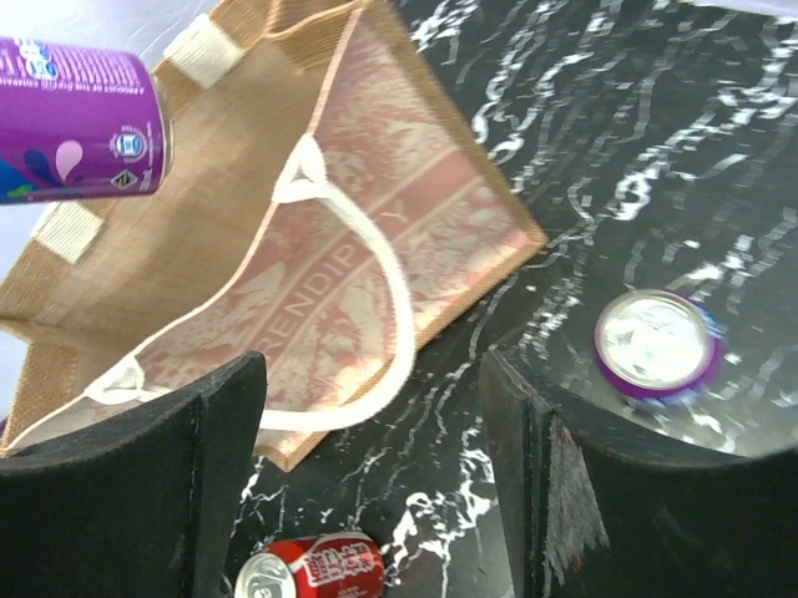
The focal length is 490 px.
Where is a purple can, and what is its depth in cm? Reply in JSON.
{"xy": [84, 118], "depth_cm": 19.8}
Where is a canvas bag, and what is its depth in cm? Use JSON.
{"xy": [308, 283], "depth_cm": 33.1}
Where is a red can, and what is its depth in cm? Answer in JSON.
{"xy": [337, 566], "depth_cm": 36.4}
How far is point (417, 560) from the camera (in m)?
0.407
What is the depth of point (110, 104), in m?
0.205
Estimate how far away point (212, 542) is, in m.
0.101
